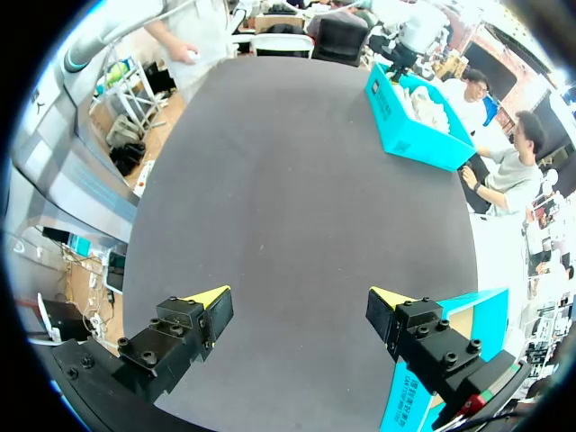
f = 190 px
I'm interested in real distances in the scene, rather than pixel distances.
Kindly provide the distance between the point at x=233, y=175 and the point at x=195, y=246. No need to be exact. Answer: It's about 18 cm.
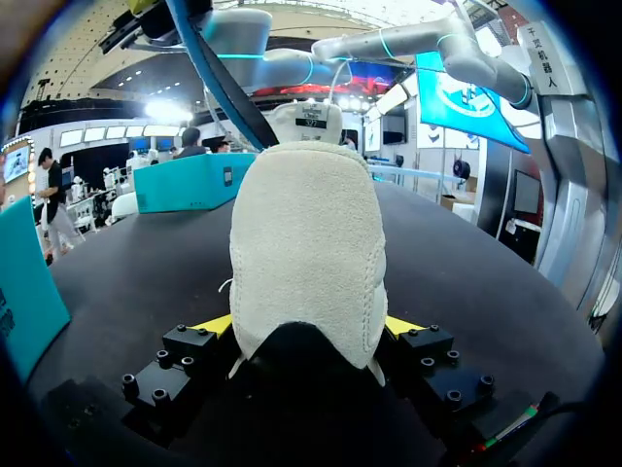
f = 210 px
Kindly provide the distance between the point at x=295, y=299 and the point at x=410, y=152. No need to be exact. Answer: It's about 555 cm.
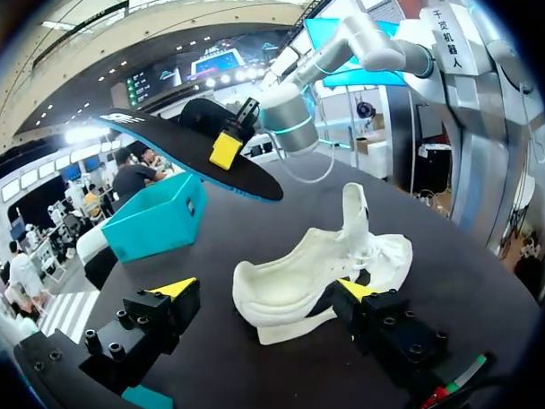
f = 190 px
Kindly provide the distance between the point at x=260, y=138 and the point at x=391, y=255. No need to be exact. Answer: It's about 221 cm.
